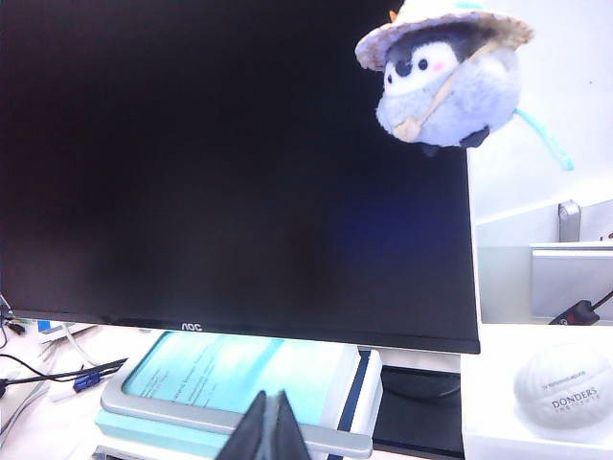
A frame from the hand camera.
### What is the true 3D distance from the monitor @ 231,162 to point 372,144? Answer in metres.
Approx. 0.102 metres.

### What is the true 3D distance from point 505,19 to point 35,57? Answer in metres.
Approx. 0.309 metres.

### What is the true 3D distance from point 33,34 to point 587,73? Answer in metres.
Approx. 0.503 metres.

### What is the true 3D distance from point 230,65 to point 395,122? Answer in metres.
Approx. 0.121 metres.

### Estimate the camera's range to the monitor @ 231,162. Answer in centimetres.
Approx. 30.5 centimetres.

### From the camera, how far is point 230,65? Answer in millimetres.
Approx. 267 millimetres.

